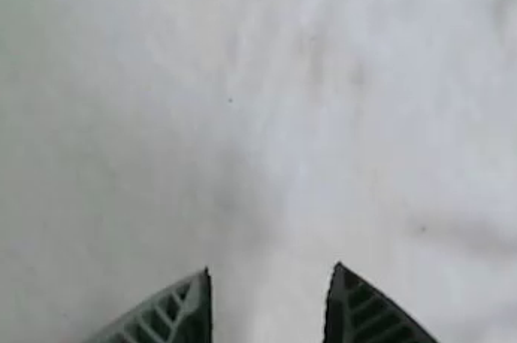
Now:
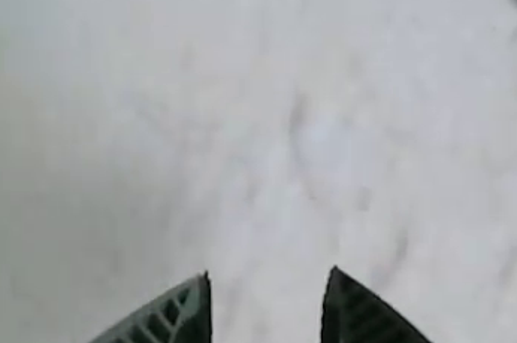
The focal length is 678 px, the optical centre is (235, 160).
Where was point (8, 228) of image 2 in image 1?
[27, 20]
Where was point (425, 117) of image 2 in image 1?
out of view
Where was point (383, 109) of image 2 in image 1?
out of view
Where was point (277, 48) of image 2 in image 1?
out of view
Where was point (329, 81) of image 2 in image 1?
out of view
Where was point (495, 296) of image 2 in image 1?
out of view
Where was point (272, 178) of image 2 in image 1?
out of view
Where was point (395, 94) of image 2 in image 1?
out of view
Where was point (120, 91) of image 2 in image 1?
out of view
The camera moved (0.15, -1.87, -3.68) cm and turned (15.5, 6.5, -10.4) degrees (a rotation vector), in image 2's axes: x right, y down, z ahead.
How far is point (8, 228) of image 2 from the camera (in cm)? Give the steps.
Same point in image 1: (27, 20)
Lens distortion: small
Without the rotation = (27, 20) rotated by (-15.5, -6.5, 10.4) degrees = (-41, 160)
Shift in y = 160 - 228 = -68 px
Pixels from centre = 160 - 160 = 0 px
Depth = (focal length * move down - pixels from centre * move ahead) / shift = (678 * (-1.87) - 0 * (-3.68)) / (-68) = (-1267.86 - 0) / (-68) = -1267.86 / (-68) = 18.6 cm
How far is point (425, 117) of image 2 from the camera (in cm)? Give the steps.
Same point in image 1: out of view, so can't triangulate
Estimated depth ≈ 19.2 cm
